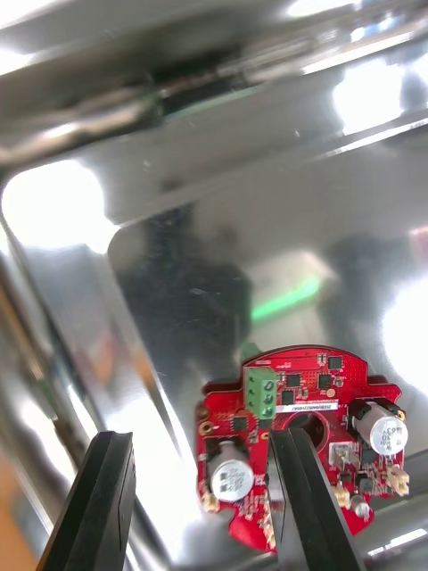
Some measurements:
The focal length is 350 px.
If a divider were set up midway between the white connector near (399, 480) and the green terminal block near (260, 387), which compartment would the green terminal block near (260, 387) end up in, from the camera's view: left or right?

left

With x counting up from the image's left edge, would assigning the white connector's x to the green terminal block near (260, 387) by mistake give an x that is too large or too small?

too large

